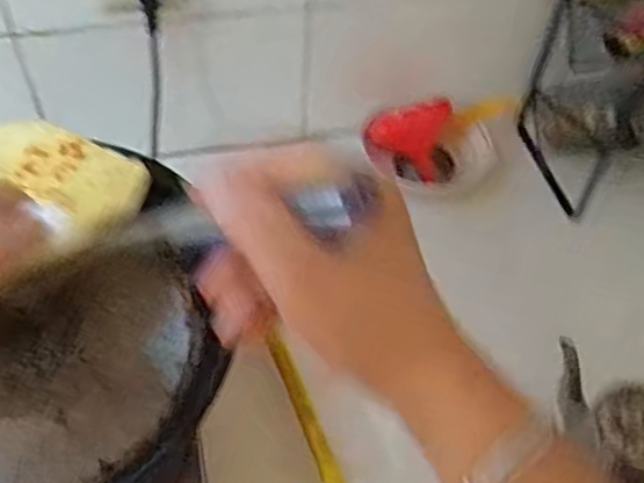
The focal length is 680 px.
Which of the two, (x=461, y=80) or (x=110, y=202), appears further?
(x=461, y=80)

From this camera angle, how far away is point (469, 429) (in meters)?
0.239

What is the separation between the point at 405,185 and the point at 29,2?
0.495 metres

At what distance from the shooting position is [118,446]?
0.512 m

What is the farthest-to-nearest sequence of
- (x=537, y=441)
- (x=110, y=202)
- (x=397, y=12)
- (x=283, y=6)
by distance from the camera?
1. (x=397, y=12)
2. (x=283, y=6)
3. (x=110, y=202)
4. (x=537, y=441)

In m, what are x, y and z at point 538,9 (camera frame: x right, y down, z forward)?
(0.268, -0.286, 0.850)

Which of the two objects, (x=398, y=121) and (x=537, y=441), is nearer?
(x=537, y=441)

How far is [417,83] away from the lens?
0.908 metres

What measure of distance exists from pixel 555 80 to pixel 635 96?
0.105 m

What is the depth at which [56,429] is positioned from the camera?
0.520 meters

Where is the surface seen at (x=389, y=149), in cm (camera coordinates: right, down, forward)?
(8.3, -11.5, 84.7)

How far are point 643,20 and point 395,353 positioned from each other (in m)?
0.694

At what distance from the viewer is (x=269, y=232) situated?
0.245 m

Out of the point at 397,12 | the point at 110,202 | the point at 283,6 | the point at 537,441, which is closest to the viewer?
the point at 537,441

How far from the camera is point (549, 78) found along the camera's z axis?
0.870m

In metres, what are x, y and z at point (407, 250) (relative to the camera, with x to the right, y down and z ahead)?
(0.034, 0.003, 0.273)

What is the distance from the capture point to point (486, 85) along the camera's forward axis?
2.966 feet

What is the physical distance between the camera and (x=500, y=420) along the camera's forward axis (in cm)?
23.7

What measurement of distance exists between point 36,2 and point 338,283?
612 millimetres

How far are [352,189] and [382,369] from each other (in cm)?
6.6

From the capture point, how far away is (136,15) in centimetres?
72.1

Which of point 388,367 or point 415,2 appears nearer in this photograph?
point 388,367

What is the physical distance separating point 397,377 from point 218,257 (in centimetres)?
9.7
